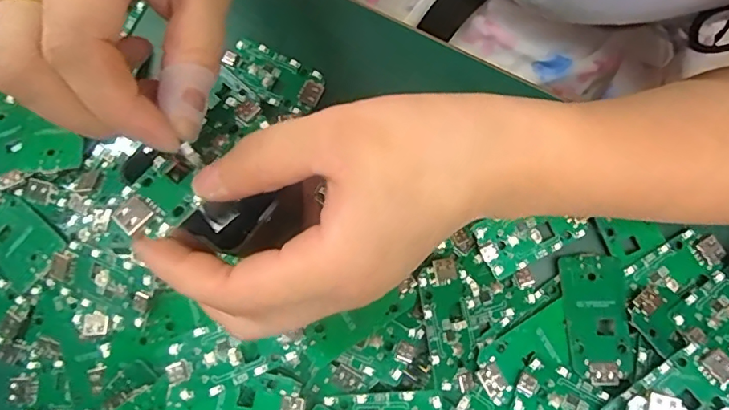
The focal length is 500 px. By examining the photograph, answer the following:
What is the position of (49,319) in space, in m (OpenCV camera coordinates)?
(-0.171, 0.062, 0.287)

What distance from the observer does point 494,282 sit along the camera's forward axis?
10.41 inches

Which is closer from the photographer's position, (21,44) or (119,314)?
(21,44)

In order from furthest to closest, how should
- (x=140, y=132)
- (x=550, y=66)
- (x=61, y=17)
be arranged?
(x=550, y=66)
(x=140, y=132)
(x=61, y=17)

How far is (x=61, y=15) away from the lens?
14.8 cm

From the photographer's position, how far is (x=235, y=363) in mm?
240

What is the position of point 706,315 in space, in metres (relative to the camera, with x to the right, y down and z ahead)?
(0.171, 0.055, 0.241)

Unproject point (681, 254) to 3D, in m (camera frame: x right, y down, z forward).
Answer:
(0.168, 0.026, 0.256)

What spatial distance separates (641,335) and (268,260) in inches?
7.63

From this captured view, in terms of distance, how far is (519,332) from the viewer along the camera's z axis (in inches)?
9.92

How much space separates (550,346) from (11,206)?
0.983 ft

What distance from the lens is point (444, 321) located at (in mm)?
252

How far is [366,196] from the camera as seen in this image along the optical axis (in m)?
0.15

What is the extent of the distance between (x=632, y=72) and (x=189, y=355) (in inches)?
12.36

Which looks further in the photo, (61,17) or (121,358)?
(121,358)

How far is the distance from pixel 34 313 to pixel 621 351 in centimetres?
31.2

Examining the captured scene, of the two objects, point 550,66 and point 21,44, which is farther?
point 550,66

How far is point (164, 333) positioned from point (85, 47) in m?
0.15

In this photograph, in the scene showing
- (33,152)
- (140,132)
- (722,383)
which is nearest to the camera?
(140,132)

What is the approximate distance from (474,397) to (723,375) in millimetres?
114

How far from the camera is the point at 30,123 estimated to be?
0.30 meters

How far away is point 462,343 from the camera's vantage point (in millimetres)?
252

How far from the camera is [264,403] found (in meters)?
0.23
